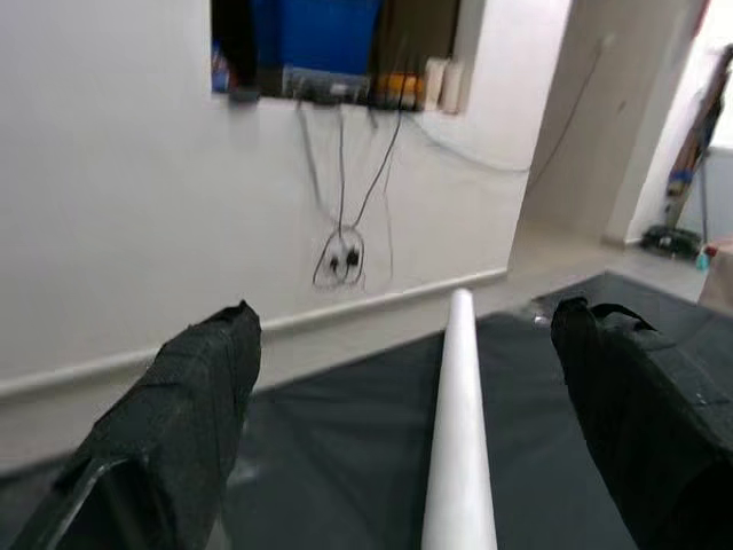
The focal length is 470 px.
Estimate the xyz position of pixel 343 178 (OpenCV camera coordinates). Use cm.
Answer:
(-8.6, -30.9, 155.8)

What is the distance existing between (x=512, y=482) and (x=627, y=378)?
236 millimetres

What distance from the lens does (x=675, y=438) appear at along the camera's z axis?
0.064m

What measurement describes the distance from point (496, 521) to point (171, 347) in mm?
237

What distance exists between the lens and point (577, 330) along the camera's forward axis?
0.091 m

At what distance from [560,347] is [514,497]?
0.683 feet

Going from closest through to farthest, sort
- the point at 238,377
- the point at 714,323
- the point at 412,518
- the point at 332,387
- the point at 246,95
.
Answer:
1. the point at 238,377
2. the point at 412,518
3. the point at 332,387
4. the point at 714,323
5. the point at 246,95

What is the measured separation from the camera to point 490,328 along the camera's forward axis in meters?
0.455

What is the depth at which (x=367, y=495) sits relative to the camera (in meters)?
0.263

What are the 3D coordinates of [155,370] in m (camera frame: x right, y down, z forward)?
(-0.035, 0.016, 0.075)

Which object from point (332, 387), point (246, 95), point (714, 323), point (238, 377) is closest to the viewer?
point (238, 377)

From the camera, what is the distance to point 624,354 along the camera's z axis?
77mm

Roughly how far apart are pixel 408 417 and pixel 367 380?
0.158 ft

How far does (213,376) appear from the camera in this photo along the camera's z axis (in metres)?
0.078

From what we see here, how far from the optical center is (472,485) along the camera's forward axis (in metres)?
0.255

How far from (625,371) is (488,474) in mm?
226

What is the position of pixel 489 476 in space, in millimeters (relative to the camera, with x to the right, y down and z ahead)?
(74, 125, 283)

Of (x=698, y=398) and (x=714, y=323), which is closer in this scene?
(x=698, y=398)

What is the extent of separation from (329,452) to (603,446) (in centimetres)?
23.1

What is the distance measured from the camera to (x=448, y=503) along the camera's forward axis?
0.805ft

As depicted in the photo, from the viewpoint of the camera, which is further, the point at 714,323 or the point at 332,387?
the point at 714,323

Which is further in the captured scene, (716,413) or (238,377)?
(238,377)

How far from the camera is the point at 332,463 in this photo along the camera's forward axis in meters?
0.282
